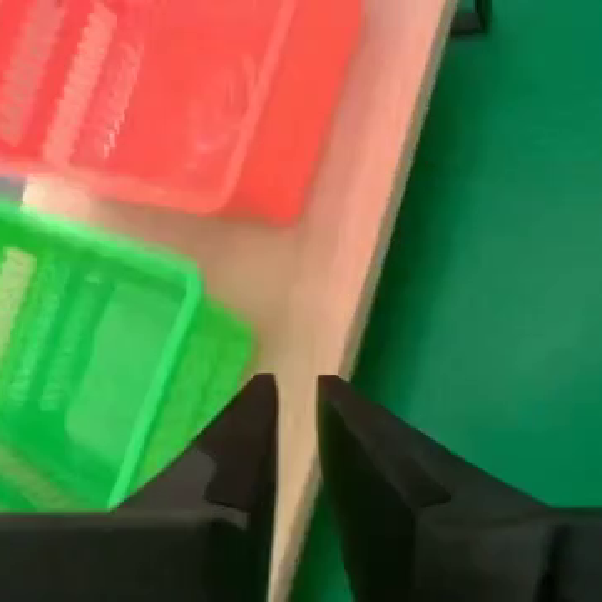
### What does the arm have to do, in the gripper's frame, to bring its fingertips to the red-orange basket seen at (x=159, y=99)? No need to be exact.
5 cm left, 6 cm up, 16 cm forward

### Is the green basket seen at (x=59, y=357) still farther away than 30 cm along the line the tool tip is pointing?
No

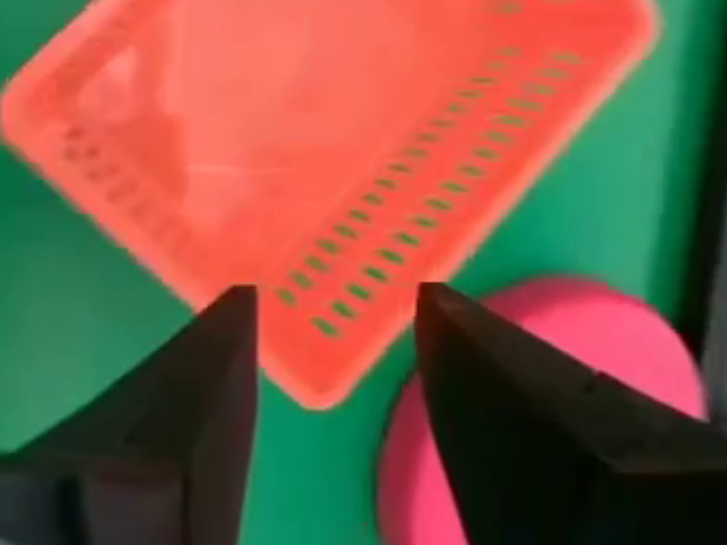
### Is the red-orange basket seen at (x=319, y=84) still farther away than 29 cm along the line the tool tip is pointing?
No

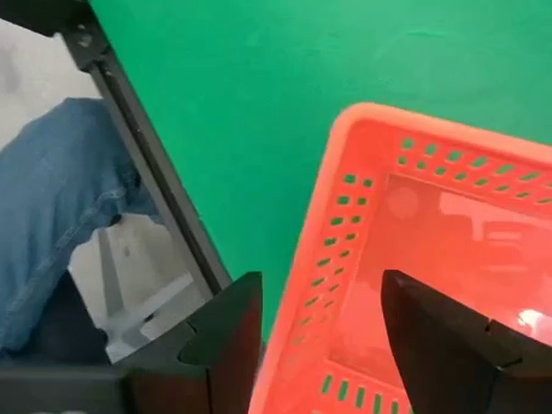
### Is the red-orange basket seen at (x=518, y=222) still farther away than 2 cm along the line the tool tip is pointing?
Yes

